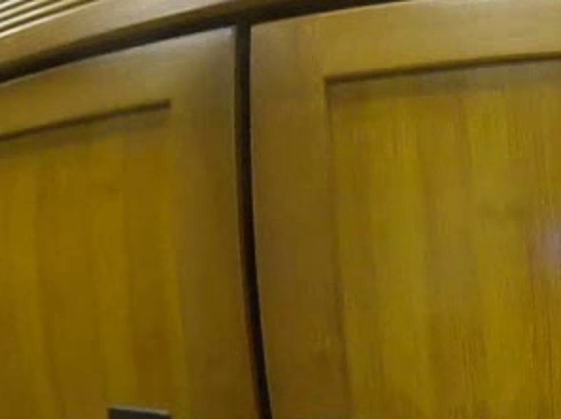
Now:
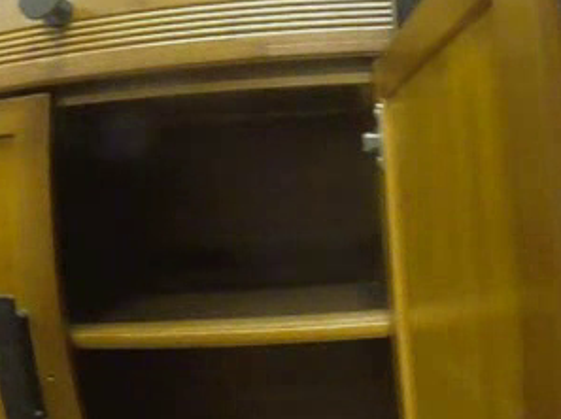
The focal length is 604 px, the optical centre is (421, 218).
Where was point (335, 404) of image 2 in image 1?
out of view
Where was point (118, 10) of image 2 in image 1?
out of view
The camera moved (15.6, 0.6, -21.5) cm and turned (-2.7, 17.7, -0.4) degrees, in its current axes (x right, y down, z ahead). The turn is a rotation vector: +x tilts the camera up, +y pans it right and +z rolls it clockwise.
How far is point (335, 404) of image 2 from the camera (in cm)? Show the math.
Same point in image 1: out of view, so can't triangulate
Estimated depth ≈ 83.7 cm
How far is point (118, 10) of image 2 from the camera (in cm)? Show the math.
Same point in image 1: out of view, so can't triangulate
Estimated depth ≈ 43.6 cm
